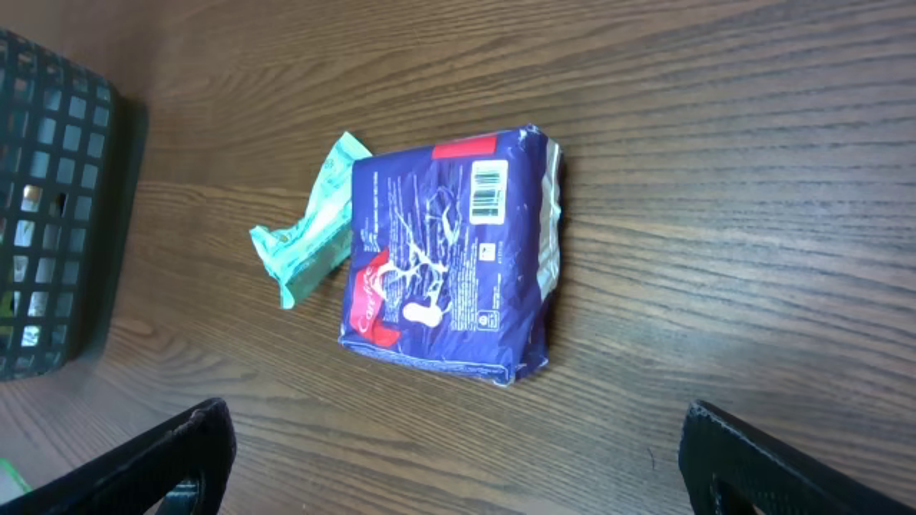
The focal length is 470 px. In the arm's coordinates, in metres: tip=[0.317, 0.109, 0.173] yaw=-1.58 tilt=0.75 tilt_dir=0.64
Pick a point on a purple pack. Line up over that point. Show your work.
Purple pack: pixel (455, 200)
Where the gripper would land: (621, 363)
Gap right in the image: about -0.070 m
Gap up in the image: about 0.085 m
Image right, in the arm's axes = (cos(yaw), sin(yaw)) = (cos(-1.58), sin(-1.58)) = (-0.009, -1.000)
Image up, in the arm's axes = (-sin(yaw), cos(yaw)) = (1.000, -0.009)
Move = gap right * image right + gap up * image up = -0.070 * (-0.009, -1.000) + 0.085 * (1.000, -0.009) = (0.086, 0.069) m
Goal = tip + move = (0.317, 0.109) + (0.086, 0.069) = (0.403, 0.178) m
Distance to move = sqrt(0.086^2 + 0.069^2) = 0.110 m
Lined up already (within 0.02 m)? 0.110 >= 0.02, so no
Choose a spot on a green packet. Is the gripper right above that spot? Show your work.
Green packet: pixel (304, 251)
Where the gripper would land: (621, 363)
Gap right in the image: about -0.215 m
Gap up in the image: about 0.073 m
Image right, in the arm's axes = (cos(yaw), sin(yaw)) = (cos(-1.58), sin(-1.58)) = (-0.009, -1.000)
Image up, in the arm's axes = (-sin(yaw), cos(yaw)) = (1.000, -0.009)
Move = gap right * image right + gap up * image up = -0.215 * (-0.009, -1.000) + 0.073 * (1.000, -0.009) = (0.075, 0.214) m
Goal = tip + move = (0.317, 0.109) + (0.075, 0.214) = (0.392, 0.323) m
Distance to move = sqrt(0.075^2 + 0.214^2) = 0.227 m
Lined up (within 0.02 m)? 0.227 >= 0.02, so no
